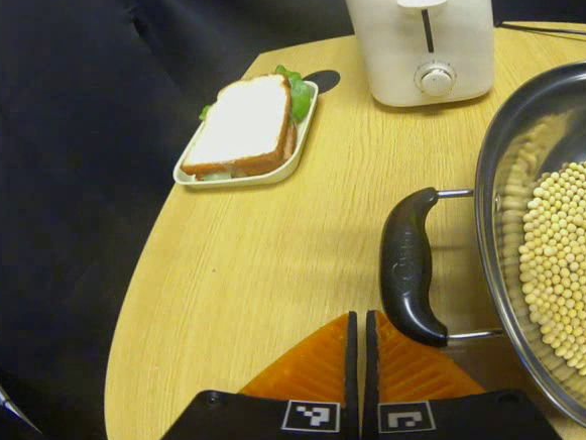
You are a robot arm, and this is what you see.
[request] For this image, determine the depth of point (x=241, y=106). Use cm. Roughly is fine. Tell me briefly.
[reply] The camera is 29 cm from point (x=241, y=106).
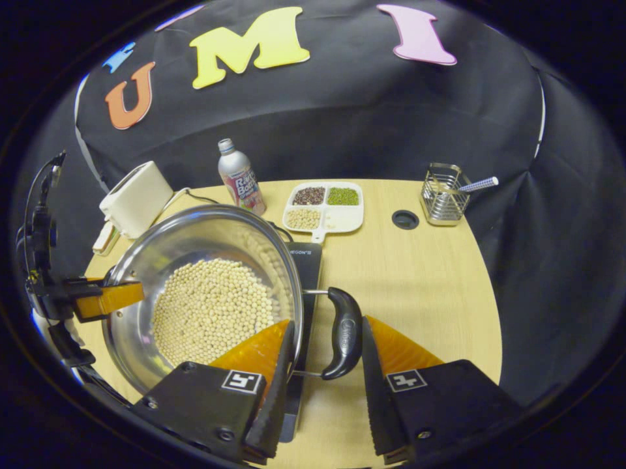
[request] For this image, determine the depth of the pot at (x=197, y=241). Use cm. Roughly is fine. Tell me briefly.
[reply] The camera is 26 cm from the pot at (x=197, y=241).
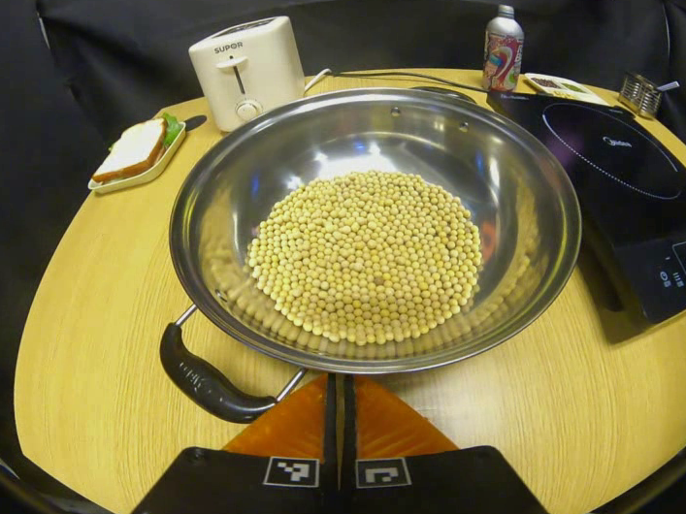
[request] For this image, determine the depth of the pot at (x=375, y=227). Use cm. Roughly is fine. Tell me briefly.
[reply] The camera is 22 cm from the pot at (x=375, y=227).
